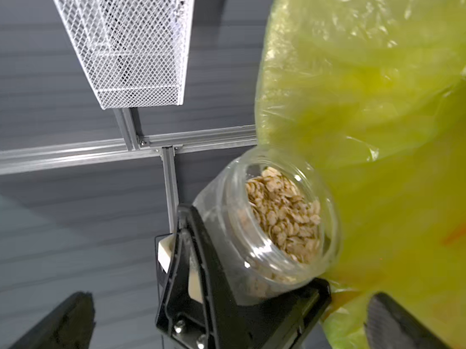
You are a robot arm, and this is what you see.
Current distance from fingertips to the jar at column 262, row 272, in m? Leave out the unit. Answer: 0.053
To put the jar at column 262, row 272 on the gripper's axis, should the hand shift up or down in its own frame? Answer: down
